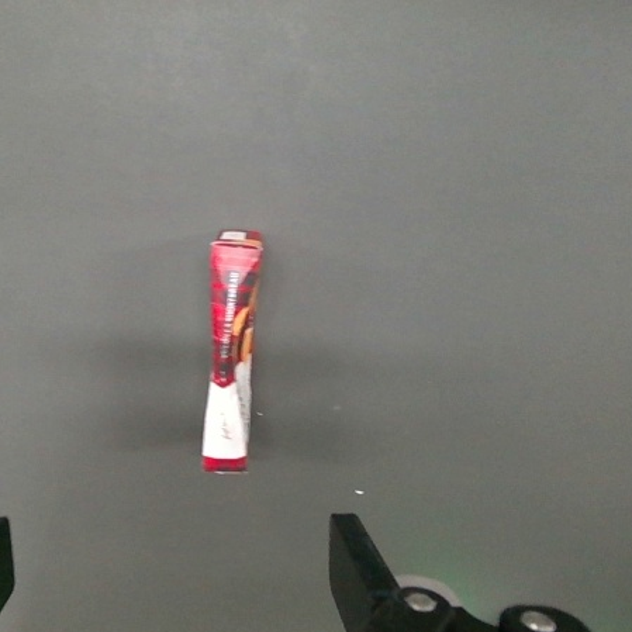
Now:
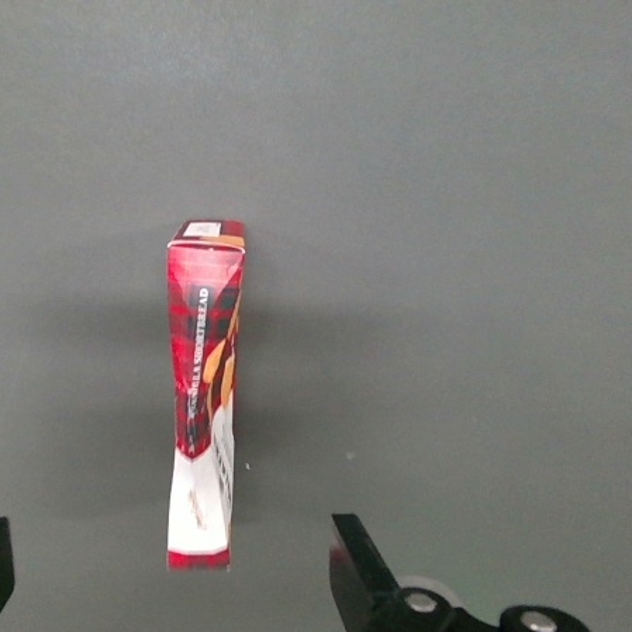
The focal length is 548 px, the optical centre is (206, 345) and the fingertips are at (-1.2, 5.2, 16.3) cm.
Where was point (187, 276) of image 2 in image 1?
[223, 264]
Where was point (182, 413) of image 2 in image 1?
[216, 355]
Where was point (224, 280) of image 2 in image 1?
[248, 267]
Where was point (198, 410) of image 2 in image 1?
[228, 354]
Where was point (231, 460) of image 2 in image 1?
[249, 403]
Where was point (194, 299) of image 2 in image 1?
[227, 279]
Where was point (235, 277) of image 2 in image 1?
[256, 266]
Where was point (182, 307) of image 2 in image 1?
[219, 284]
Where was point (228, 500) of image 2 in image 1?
[246, 426]
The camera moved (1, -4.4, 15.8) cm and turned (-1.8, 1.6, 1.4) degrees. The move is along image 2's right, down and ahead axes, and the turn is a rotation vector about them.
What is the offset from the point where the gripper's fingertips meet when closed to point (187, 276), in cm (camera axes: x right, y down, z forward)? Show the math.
In image 1: (223, 264)
Lens distortion: small
With the camera's turn undone = (223, 264) rotated by (1.8, -1.6, -1.4) degrees = (206, 246)
Disparity in y = 246 - 276 = -30 px
Pixels from centre = 246 - 345 = -99 px
Depth = (focal length * move down - pixels from centre * move ahead) / disparity = (548 * (-4.4) - (-99) * 15.8) / (-30) = (-2411.2 - (-1564.2)) / (-30) = -847 / (-30) = 28.2 cm
Right of the camera = (x - centre x) * depth / focal length = (187 - 206) * 28.2 / 548 = -1.0 cm
Down from the camera = (y - centre y) * depth / focal length = (276 - 345) * 28.2 / 548 = -3.6 cm
From the fingertips = (right, down, depth) - fingertips = (-1.0, -3.6, 28.2) - (-1.2, 5.2, 16.3) = (0.2, -8.8, 11.9) cm
If I closed now, would that point be between the fingertips? no
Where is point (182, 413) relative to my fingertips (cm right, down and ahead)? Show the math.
In image 1: (216, 355)
Lens distortion: small
With the camera's turn undone = (216, 355) rotated by (1.8, -1.6, -1.4) degrees = (201, 338)
Disparity in y = 338 - 413 = -75 px
Pixels from centre = 338 - 345 = -7 px
Depth = (focal length * move down - pixels from centre * move ahead) / disparity = (548 * (-4.4) - (-7) * 15.8) / (-75) = (-2411.2 - (-110.6)) / (-75) = -2300.6 / (-75) = 30.7 cm
Right of the camera = (x - centre x) * depth / focal length = (182 - 206) * 30.7 / 548 = -1.3 cm
Down from the camera = (y - centre y) * depth / focal length = (413 - 345) * 30.7 / 548 = 3.8 cm
From the fingertips = (right, down, depth) - fingertips = (-1.3, 3.8, 30.7) - (-1.2, 5.2, 16.3) = (-0.1, -1.4, 14.4) cm
If I closed now, would that point be between the fingertips? no
